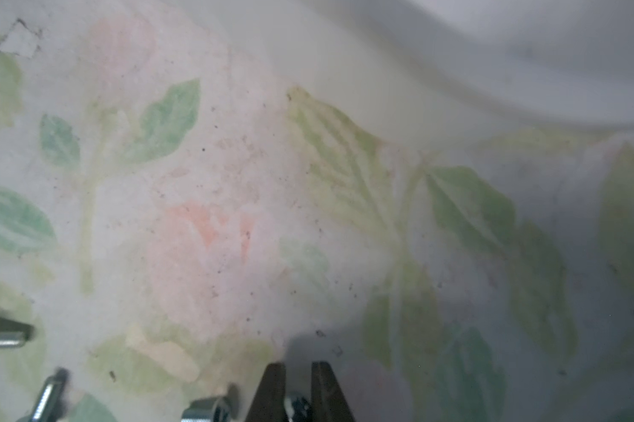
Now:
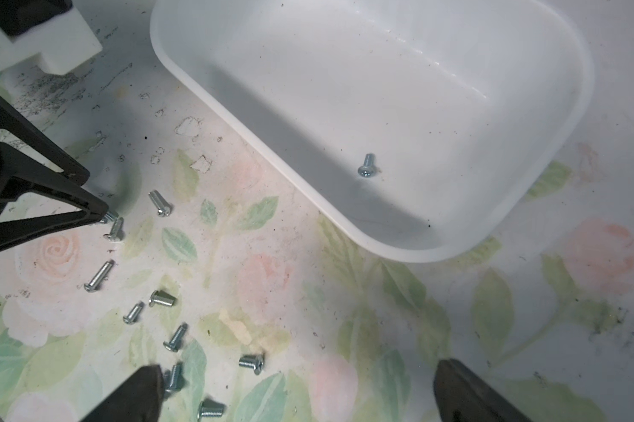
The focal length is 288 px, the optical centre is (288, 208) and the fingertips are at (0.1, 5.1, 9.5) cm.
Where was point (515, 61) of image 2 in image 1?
out of view
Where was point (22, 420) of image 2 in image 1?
out of view
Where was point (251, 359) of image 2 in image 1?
[204, 409]
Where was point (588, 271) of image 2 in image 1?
out of view
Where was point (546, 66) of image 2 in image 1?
out of view
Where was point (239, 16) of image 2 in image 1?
out of view
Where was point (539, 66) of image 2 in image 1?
out of view
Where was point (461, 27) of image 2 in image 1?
out of view
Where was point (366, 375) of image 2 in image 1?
[426, 384]
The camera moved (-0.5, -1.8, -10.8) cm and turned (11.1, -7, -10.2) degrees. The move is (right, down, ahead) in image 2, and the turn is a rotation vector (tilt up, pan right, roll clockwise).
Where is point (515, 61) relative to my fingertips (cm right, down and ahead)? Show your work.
In image 1: out of view, so can't triangulate
Estimated depth ≈ 18.8 cm
Right of the camera ≈ 14.8 cm
Down from the camera ≈ -9.0 cm
Offset = (right, down, depth) - fingertips = (14.8, -9.0, 18.8) - (0.1, 5.1, 9.5) = (14.7, -14.1, 9.3) cm
Would closing now pinch that exact spot? no
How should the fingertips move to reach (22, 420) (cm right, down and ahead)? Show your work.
In image 1: out of view, so can't triangulate
Estimated depth ≈ 21.3 cm
Right of the camera ≈ -19.8 cm
Down from the camera ≈ 14.6 cm
Offset = (right, down, depth) - fingertips = (-19.8, 14.6, 21.3) - (0.1, 5.1, 9.5) = (-19.9, 9.5, 11.8) cm
Would closing now pinch that exact spot? no
